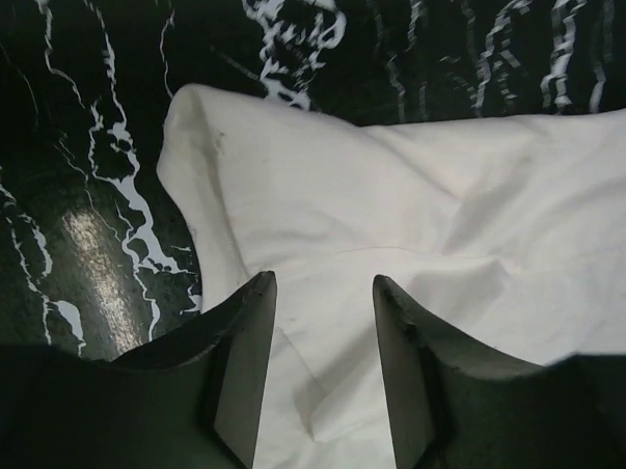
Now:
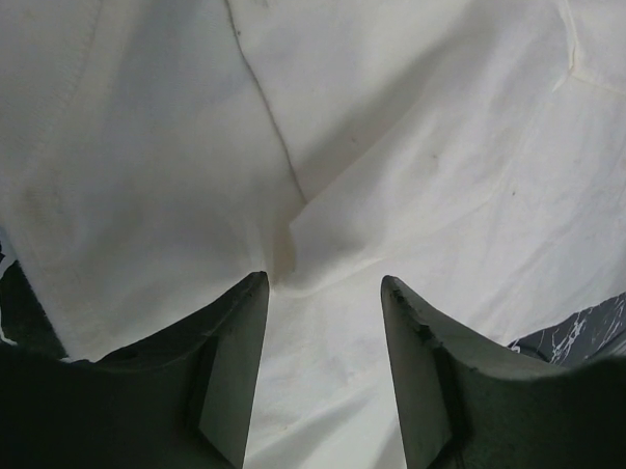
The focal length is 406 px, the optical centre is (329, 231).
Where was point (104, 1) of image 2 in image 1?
[191, 203]
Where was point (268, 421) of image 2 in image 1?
[304, 430]
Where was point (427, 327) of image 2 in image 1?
on the gripper
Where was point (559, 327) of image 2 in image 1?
hidden
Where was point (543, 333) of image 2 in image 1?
hidden
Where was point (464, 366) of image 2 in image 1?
on the gripper
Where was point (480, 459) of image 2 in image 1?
on the gripper
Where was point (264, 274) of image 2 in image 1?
on the gripper
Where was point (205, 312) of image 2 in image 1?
on the gripper
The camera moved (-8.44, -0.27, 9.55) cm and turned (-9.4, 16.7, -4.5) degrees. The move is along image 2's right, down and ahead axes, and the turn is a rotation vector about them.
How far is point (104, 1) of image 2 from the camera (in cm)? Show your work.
Match in image 1: (191, 203)
Lens distortion: small
With the camera's turn undone = (191, 203) rotated by (9.4, -16.7, 4.5) degrees = (39, 105)
Shift in y = 105 - 1 = 104 px
Pixels from centre = 105 - 231 = -126 px
Depth = (focal length × move down - pixels from centre × move ahead) / shift = (406 × (-0.27) - (-126) × 9.55) / 104 = (-109.62 - (-1203.3)) / 104 = 1093.68 / 104 = 10.5 cm
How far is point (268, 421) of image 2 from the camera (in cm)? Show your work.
Match in image 1: (304, 430)
Lens distortion: small
With the camera's turn undone = (304, 430) rotated by (9.4, -16.7, 4.5) degrees = (172, 356)
Shift in x = 172 - 268 = -96 px
Pixels from centre = 172 - 329 = -157 px
Depth = (focal length × move right - pixels from centre × move ahead) / shift = (406 × (-8.44) - (-157) × 9.55) / (-96) = (-3426.64 - (-1499.35)) / (-96) = -1927.29 / (-96) = 20.1 cm
